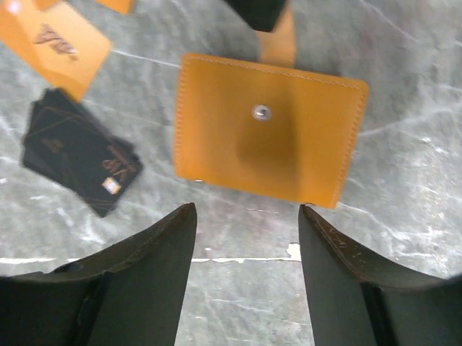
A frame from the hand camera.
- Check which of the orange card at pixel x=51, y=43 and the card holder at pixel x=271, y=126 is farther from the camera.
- Farther: the orange card
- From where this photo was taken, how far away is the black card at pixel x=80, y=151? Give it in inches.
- I'd estimate 9 in.
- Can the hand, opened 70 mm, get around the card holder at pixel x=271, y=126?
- Nope.
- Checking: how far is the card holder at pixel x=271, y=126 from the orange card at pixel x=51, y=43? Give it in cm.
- It comes to 17 cm.
